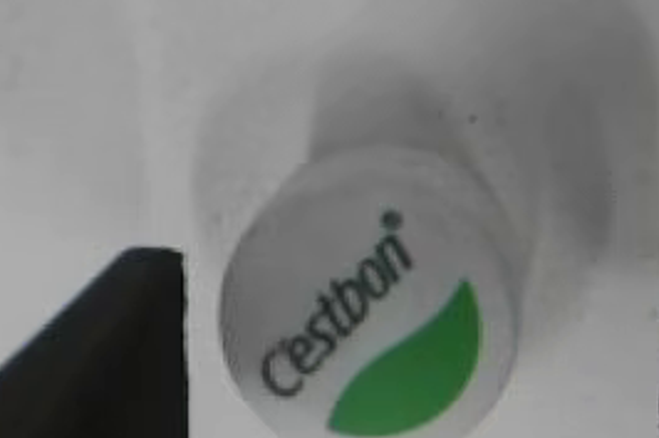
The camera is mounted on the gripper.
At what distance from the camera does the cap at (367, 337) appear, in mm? 119
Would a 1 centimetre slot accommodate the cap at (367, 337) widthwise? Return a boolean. False
